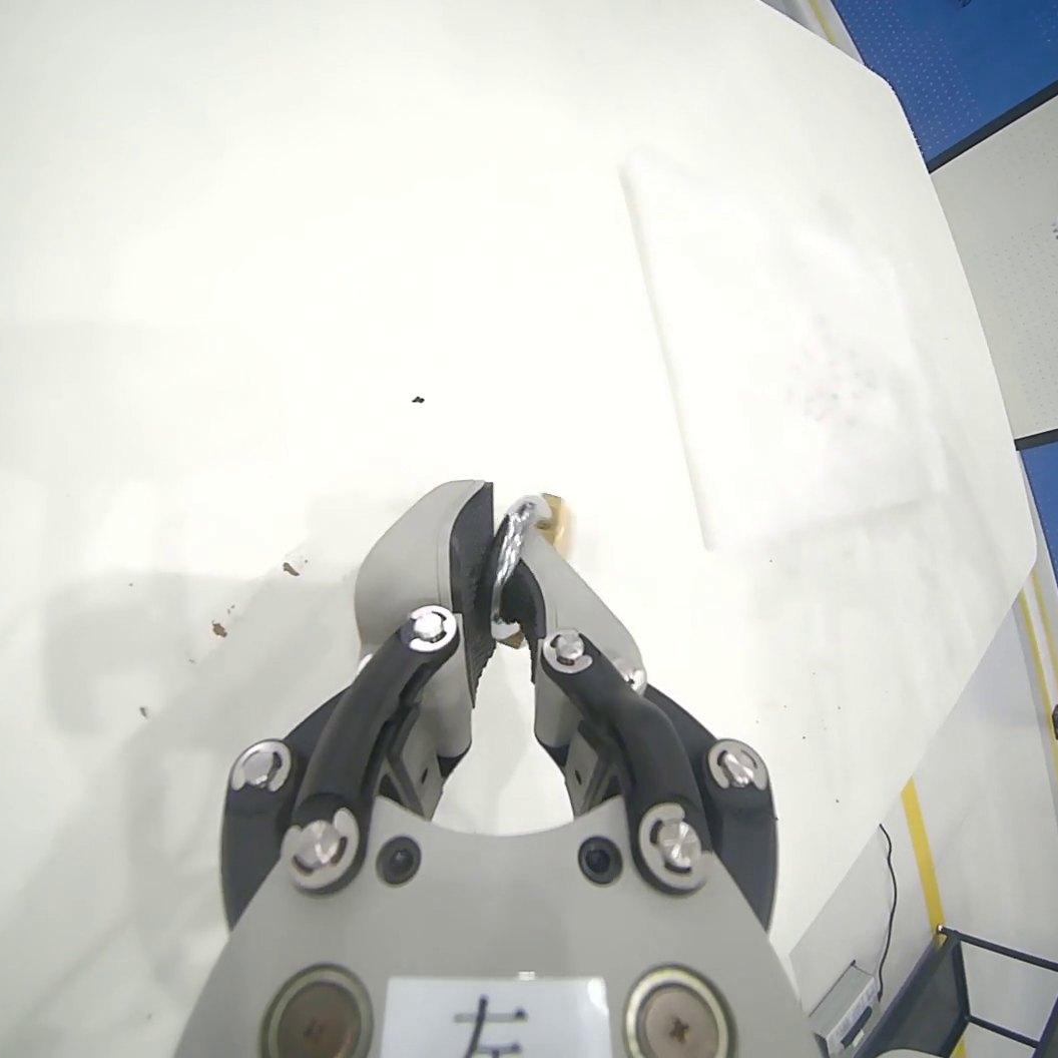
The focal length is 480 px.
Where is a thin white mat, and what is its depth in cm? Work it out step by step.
Position in the image: (770, 350)
Opposite edges: (755, 201), (828, 523)
Span in the image = sqrt((828 - 755)**2 + (523 - 201)**2) = 330 px
Real span ~ 20.5 cm
Distance from the camera = focal length * real span / span in the image = 480 * 20.5 / 330 = 29.8 cm
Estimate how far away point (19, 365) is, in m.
0.11
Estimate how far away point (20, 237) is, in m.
0.11
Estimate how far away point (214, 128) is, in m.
0.14
